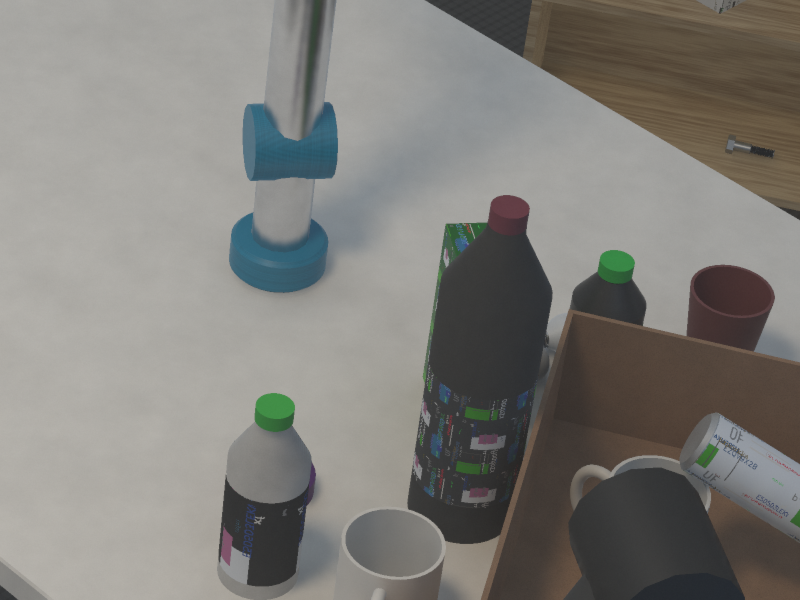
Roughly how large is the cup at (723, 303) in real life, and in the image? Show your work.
Actual size ≈ 7.0 cm
Opposite edges: (689, 296), (768, 314)
Size in the image = √((768 − 689)² + (314 − 296)²) = 81 px
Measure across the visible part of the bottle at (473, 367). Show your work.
Actual size ≈ 8.7 cm
Opposite edges: (428, 360), (537, 378)
Size in the image = √((537 − 428)² + (378 − 360)²) = 110 px
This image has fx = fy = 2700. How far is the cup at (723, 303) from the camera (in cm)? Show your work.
Distance from the camera = focal length × actual size ÷ size in the image = 2700 × 7.0 ÷ 81 = 233.3 cm
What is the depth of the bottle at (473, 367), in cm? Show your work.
Distance from the camera = focal length × actual size ÷ size in the image = 2700 × 8.7 ÷ 110 = 213.5 cm
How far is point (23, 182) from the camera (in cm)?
252.5
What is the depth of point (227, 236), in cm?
249.4
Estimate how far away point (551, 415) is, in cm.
229.6
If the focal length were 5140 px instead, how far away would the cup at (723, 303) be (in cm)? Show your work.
Distance from the camera = focal length × actual size ÷ size in the image = 5140 × 7.0 ÷ 81 = 444.2 cm
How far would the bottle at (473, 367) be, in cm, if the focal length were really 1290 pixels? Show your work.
Distance from the camera = focal length × actual size ÷ size in the image = 1290 × 8.7 ÷ 110 = 102.0 cm
